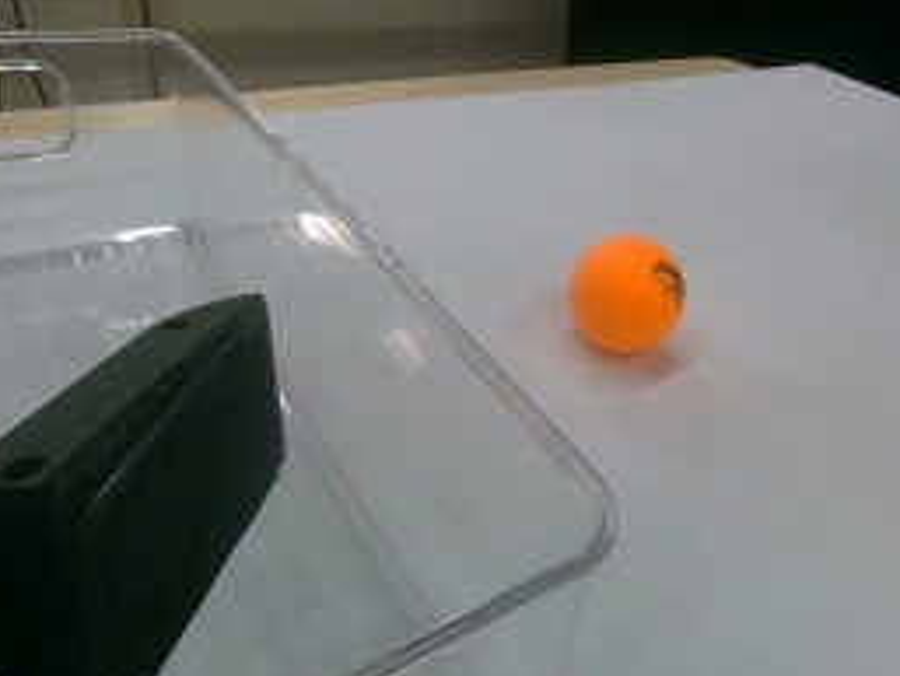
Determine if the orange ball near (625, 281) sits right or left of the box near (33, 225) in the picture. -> right
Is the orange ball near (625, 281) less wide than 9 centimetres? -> yep
